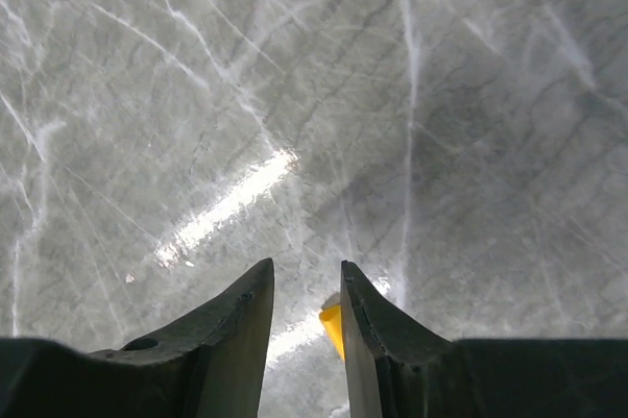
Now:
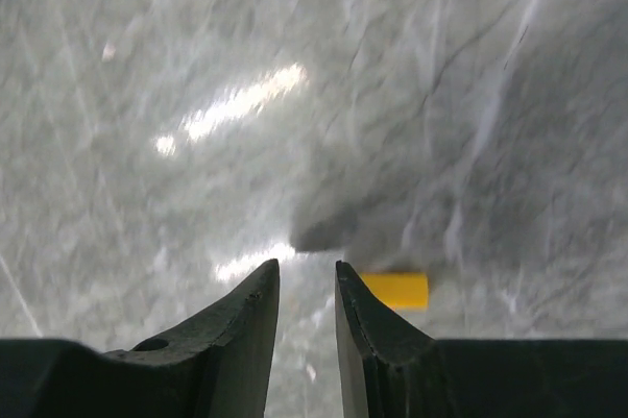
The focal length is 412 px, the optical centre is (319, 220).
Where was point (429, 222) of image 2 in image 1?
hidden
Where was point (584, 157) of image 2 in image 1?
[474, 306]
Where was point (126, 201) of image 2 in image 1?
hidden
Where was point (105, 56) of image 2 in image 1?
[128, 282]
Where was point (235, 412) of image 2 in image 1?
on the gripper
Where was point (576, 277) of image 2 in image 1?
hidden
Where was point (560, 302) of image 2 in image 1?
hidden
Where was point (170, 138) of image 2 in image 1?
hidden
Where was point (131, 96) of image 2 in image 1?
[149, 305]
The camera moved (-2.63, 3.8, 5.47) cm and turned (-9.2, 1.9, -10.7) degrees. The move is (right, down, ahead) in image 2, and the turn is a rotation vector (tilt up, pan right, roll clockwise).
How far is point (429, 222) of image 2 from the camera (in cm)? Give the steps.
Same point in image 1: hidden, so can't triangulate
Depth ≈ 14.3 cm
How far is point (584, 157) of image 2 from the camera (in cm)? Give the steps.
Same point in image 1: (474, 306)
Lens distortion: small
With the camera's turn undone = (474, 306) rotated by (9.2, -1.9, 10.7) degrees = (443, 263)
Disparity in x = 443 - 584 = -141 px
Pixels from centre = 443 - 319 = 124 px
Depth = (focal length · move right - pixels from centre · move ahead) / disparity = (412 · (-2.63) - 124 · 5.47) / (-141) = (-1083.56 - 678.28) / (-141) = -1761.84 / (-141) = 12.5 cm
